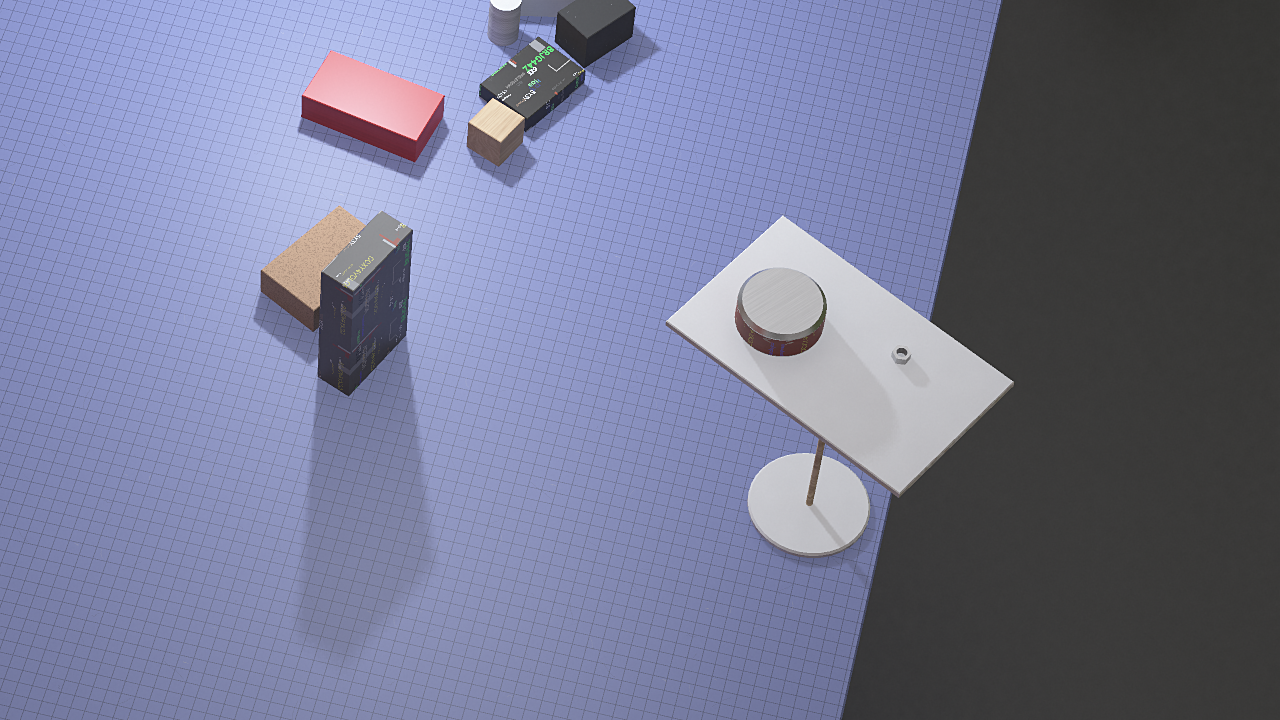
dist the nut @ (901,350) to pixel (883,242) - 0.43m
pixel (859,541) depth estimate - 4.29m
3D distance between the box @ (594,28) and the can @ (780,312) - 0.62m
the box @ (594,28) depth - 4.57m
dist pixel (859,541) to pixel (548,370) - 0.37m
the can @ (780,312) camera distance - 4.06m
